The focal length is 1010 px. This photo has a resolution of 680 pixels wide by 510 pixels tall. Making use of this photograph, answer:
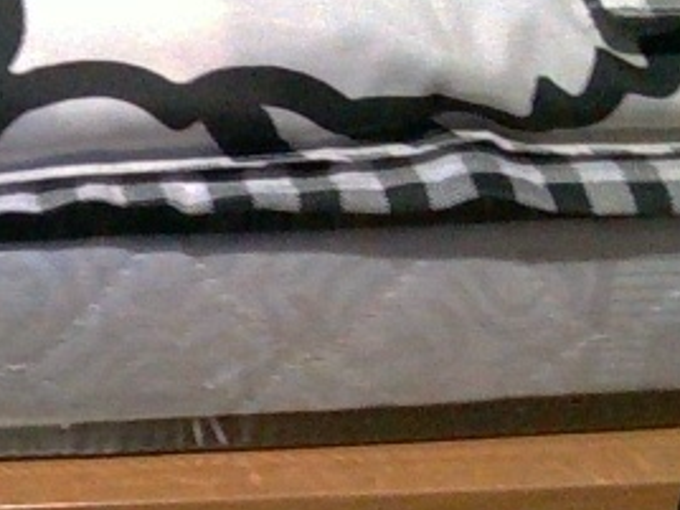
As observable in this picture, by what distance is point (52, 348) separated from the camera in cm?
24.2

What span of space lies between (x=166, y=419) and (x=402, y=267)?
7.3 cm

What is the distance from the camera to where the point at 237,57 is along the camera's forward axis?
0.755ft

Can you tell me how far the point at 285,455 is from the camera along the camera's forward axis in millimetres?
268

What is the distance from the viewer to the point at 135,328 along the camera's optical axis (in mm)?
246

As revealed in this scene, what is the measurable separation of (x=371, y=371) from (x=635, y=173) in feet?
0.265

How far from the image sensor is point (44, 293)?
234mm

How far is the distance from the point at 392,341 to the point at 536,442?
0.050 meters

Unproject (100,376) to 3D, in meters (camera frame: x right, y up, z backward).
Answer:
(-0.061, -0.031, -0.251)

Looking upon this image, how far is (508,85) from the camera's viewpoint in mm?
252

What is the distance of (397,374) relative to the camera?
0.888ft

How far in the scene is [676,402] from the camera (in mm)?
288

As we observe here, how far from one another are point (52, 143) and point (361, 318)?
0.295ft

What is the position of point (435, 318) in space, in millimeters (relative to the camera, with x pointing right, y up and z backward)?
(23, -16, -263)

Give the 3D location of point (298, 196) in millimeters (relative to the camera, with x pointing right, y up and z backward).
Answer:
(-10, 13, -233)

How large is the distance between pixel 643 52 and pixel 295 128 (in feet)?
0.302

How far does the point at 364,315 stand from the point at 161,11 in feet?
0.296

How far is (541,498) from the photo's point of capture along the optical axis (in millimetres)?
265
